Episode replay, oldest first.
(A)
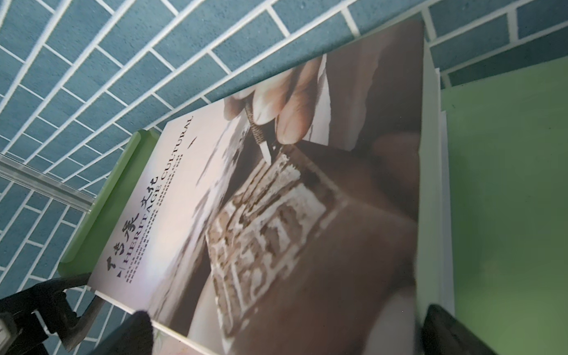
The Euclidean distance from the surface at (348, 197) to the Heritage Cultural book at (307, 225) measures 2.2 centimeters.
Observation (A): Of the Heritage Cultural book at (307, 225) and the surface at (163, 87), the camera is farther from the surface at (163, 87).
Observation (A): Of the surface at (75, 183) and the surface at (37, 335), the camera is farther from the surface at (75, 183).
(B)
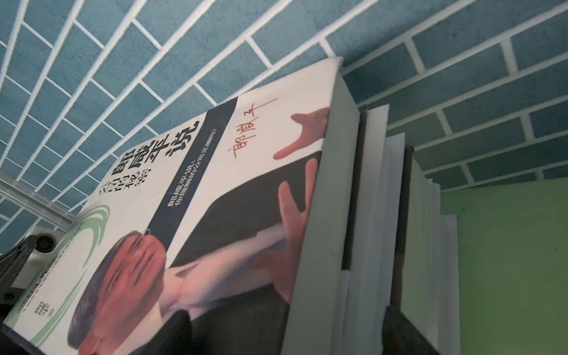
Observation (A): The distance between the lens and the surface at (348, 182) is 12.2 centimeters.
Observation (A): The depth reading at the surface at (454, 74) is 30.7 centimeters.
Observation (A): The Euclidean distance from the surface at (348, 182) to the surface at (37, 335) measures 29.6 centimeters.
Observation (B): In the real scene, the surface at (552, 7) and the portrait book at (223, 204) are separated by 27.6 centimeters, point to point.
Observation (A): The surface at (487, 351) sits 7.4 centimeters from the camera.
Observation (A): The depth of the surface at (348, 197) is 11.8 centimeters.
